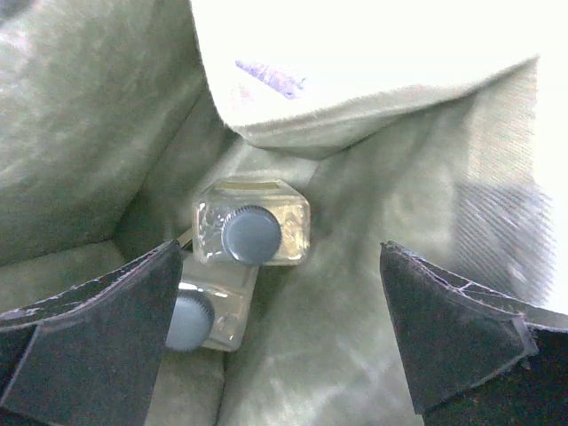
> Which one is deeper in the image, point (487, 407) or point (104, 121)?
Point (104, 121) is more distant.
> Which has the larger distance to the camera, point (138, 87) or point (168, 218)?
Looks like point (168, 218).
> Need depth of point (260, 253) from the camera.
Looks like 199 millimeters.
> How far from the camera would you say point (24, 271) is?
Somewhere near 232 millimeters.
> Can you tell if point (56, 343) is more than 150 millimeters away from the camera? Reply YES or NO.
NO.
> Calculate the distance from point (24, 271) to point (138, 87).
About 149 millimeters.
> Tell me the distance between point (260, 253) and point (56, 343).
~135 millimeters
